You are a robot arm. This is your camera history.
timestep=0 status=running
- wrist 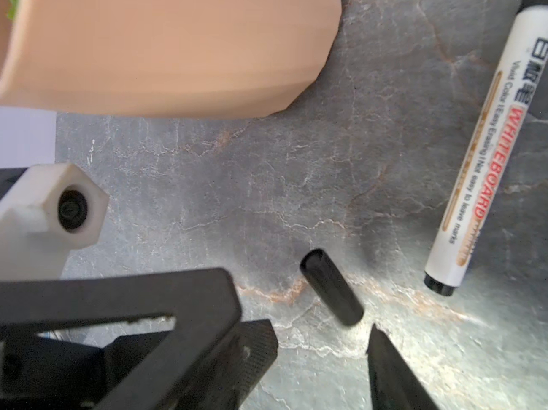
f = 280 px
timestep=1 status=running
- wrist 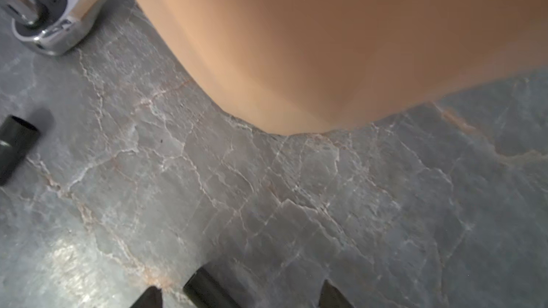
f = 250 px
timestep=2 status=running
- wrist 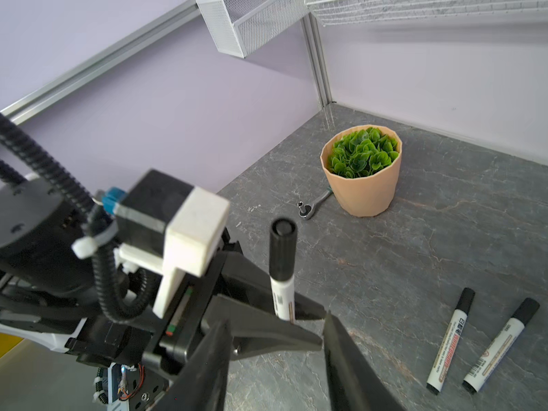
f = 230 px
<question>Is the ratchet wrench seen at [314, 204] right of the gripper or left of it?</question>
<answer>right</answer>
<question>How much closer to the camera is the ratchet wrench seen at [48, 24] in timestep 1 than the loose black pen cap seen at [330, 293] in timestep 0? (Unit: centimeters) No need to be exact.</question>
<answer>3</answer>
